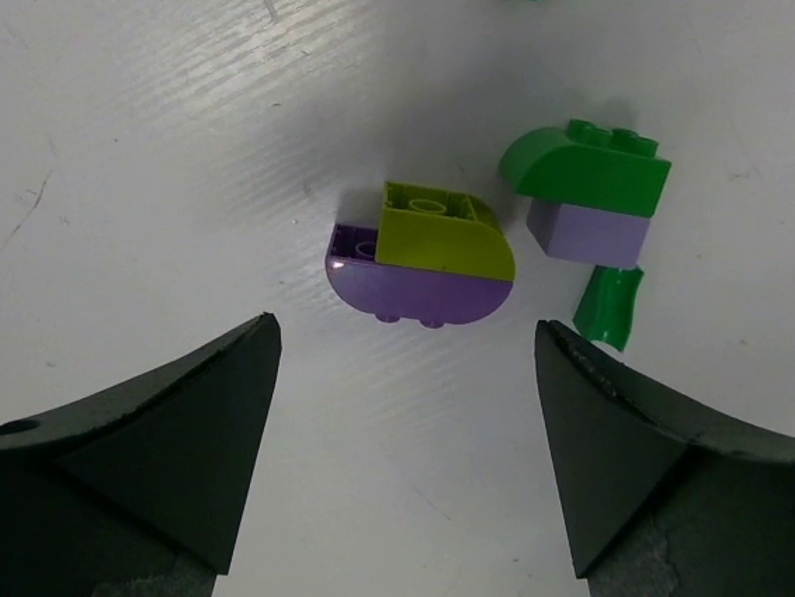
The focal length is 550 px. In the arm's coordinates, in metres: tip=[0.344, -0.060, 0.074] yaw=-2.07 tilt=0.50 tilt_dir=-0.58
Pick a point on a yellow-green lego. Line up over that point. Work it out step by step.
Yellow-green lego: at (437, 231)
Going straight down, the gripper lands at: (406, 276)
Gap right in the image: about 0.010 m
Gap up in the image: about 0.016 m
Image right, in the arm's axes = (cos(yaw), sin(yaw)) = (cos(-2.07), sin(-2.07)) = (-0.479, -0.878)
Image up, in the arm's axes = (-sin(yaw), cos(yaw)) = (0.878, -0.479)
Move = gap right * image right + gap up * image up = 0.010 * (-0.479, -0.878) + 0.016 * (0.878, -0.479) = (0.009, -0.016) m
New position = tip + move = (0.344, -0.060) + (0.009, -0.016) = (0.353, -0.076) m
Length of the move = sqrt(0.009^2 + (-0.016)^2) = 0.018 m
Already lined up (within 0.02 m)? 0.018 < 0.02, so yes
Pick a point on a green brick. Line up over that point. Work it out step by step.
Green brick: at (590, 167)
Going straight down, the gripper lands at: (406, 276)
Gap right in the image: about 0.058 m
Gap up in the image: about 0.036 m
Image right, in the arm's axes = (cos(yaw), sin(yaw)) = (cos(-2.07), sin(-2.07)) = (-0.479, -0.878)
Image up, in the arm's axes = (-sin(yaw), cos(yaw)) = (0.878, -0.479)
Move = gap right * image right + gap up * image up = 0.058 * (-0.479, -0.878) + 0.036 * (0.878, -0.479) = (0.004, -0.068) m
New position = tip + move = (0.344, -0.060) + (0.004, -0.068) = (0.348, -0.128) m
Length of the move = sqrt(0.004^2 + (-0.068)^2) = 0.068 m
Already lined up (within 0.02 m)? 0.068 >= 0.02, so no
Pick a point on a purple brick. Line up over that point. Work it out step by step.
Purple brick: at (572, 232)
Going straight down, the gripper lands at: (406, 276)
Gap right in the image: about 0.054 m
Gap up in the image: about 0.014 m
Image right, in the arm's axes = (cos(yaw), sin(yaw)) = (cos(-2.07), sin(-2.07)) = (-0.479, -0.878)
Image up, in the arm's axes = (-sin(yaw), cos(yaw)) = (0.878, -0.479)
Move = gap right * image right + gap up * image up = 0.054 * (-0.479, -0.878) + 0.014 * (0.878, -0.479) = (-0.014, -0.054) m
New position = tip + move = (0.344, -0.060) + (-0.014, -0.054) = (0.330, -0.114) m
Length of the move = sqrt((-0.014)^2 + (-0.054)^2) = 0.056 m
Already lined up (within 0.02 m)? 0.056 >= 0.02, so no
